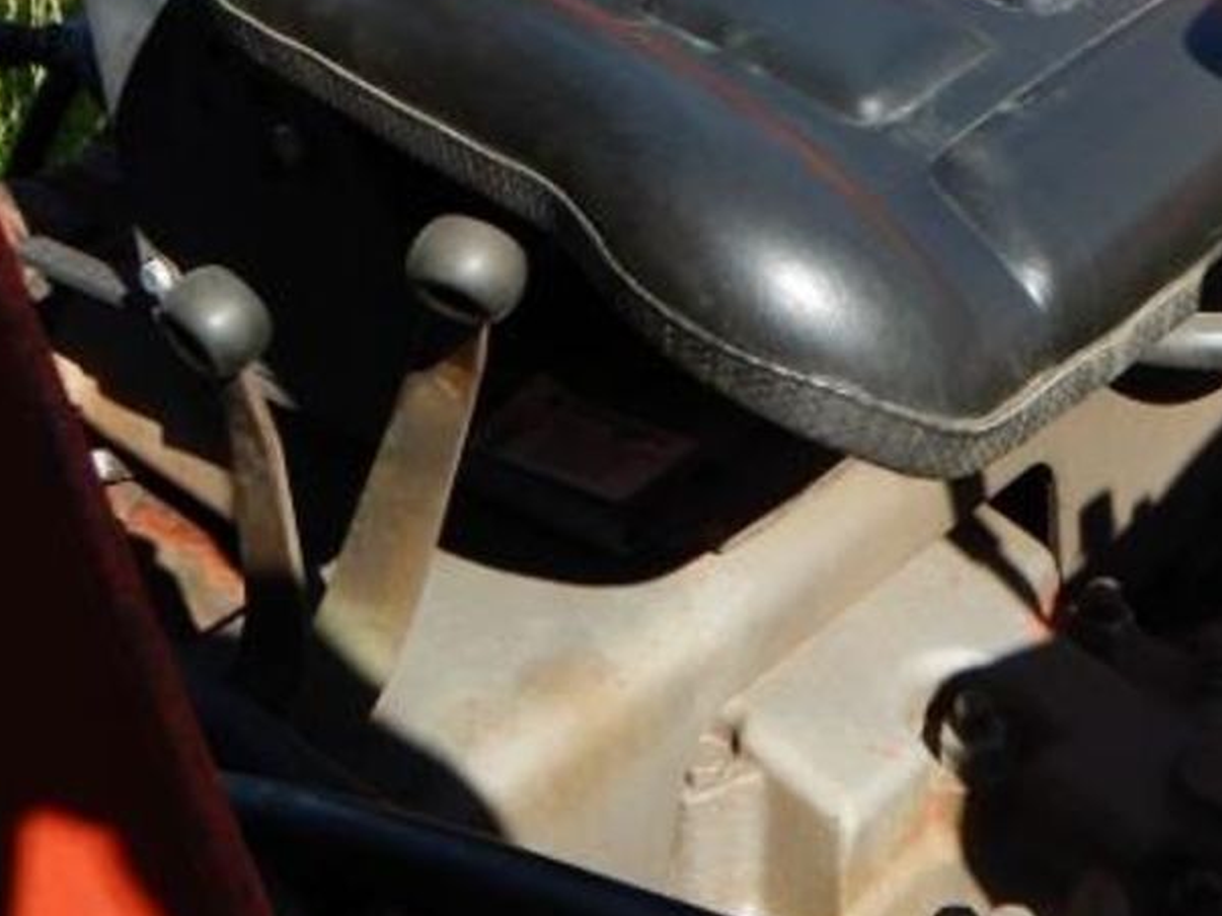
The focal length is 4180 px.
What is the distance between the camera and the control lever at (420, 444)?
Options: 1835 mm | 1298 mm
1298 mm
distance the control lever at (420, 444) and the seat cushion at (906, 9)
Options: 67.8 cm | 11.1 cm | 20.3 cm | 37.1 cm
20.3 cm
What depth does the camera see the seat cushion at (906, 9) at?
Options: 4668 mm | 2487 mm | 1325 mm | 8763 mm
1325 mm
